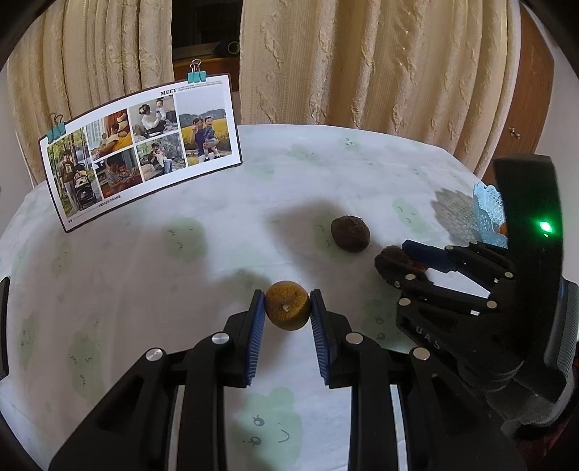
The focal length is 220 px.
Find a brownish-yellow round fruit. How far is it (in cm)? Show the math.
Position in the image: (288, 308)
Opposite edges: (287, 280), (287, 330)
Span in pixels = 330 - 280 = 50 px
True span ≈ 2.7 cm
Distance = focal length · true span / span in pixels = 220 · 2.7 / 50 = 11.9 cm
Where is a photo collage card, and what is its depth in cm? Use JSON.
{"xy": [147, 141], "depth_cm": 22.7}
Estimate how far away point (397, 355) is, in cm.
6.8
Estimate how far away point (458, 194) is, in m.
0.328
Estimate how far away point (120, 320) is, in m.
0.139
